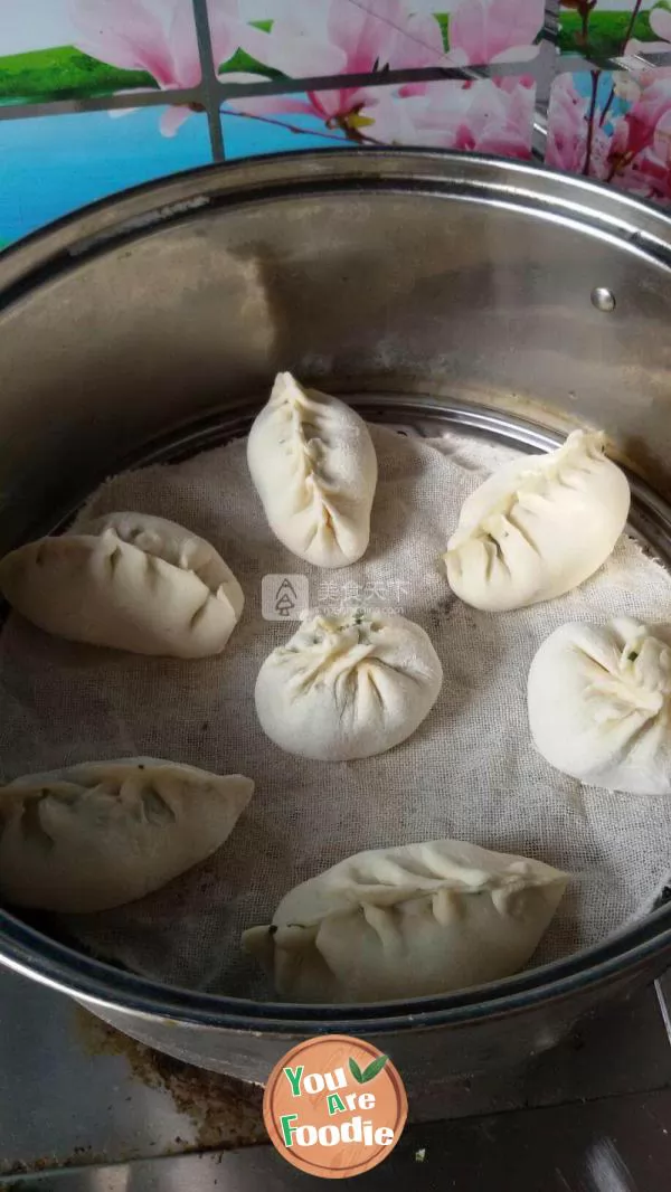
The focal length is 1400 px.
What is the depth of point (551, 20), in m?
0.54
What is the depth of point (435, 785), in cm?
52.7
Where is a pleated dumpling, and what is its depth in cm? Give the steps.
Position in the image: (406, 924)
Edges: (247, 951), (561, 892)
Apparent span = √((561 - 247)² + (951 - 892)²) = 319 px
Actual span ≈ 10.5 cm
Distance from the camera = focal length · actual span / apparent span = 1400 · 10.5 / 319 = 46.1 cm
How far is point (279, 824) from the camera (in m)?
0.52
